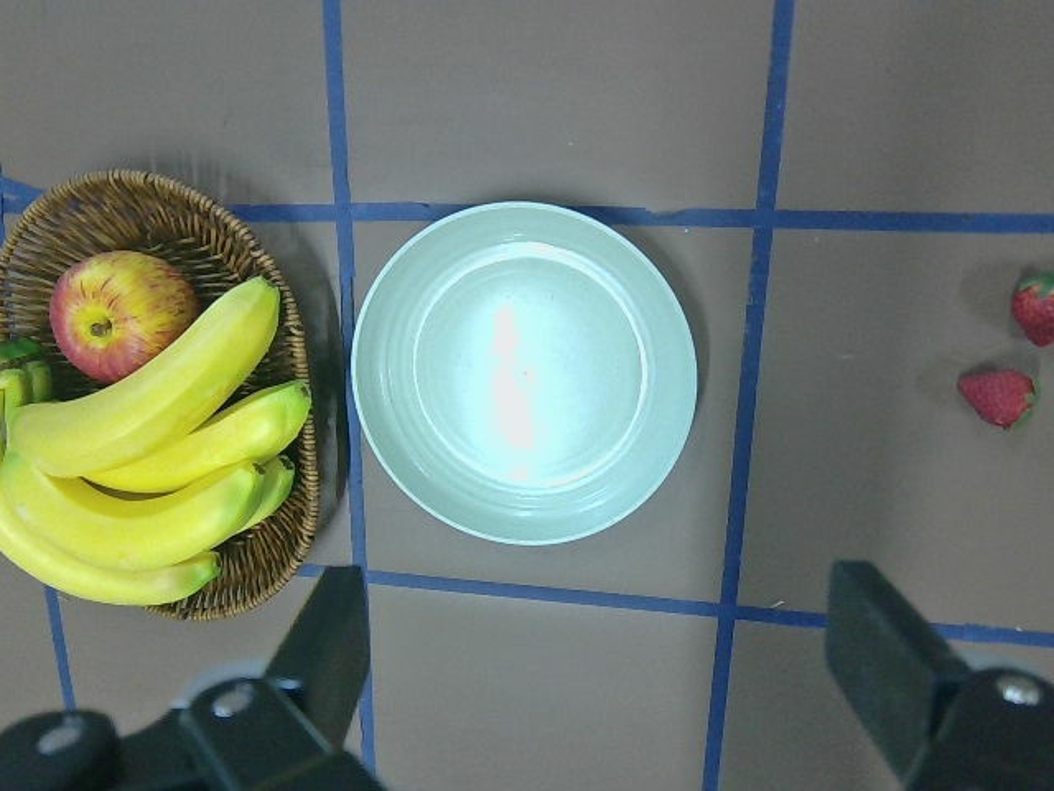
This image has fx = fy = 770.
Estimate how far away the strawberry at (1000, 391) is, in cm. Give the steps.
True span ≈ 2.8 cm
Edges: (985, 373), (1022, 417)
Span in pixels = √((1022 - 985)² + (417 - 373)²) = 57 px
Depth = focal length × true span / span in pixels = 770 × 2.8 / 57 = 37.8 cm
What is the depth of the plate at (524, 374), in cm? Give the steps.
True span ≈ 19.6 cm
Edges: (380, 277), (669, 470)
Span in pixels = √((669 - 380)² + (470 - 277)²) = 348 px
Depth = focal length × true span / span in pixels = 770 × 19.6 / 348 = 43.4 cm
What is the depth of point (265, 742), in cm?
9.0
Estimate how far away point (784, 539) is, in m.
0.46
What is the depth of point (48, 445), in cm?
41.4
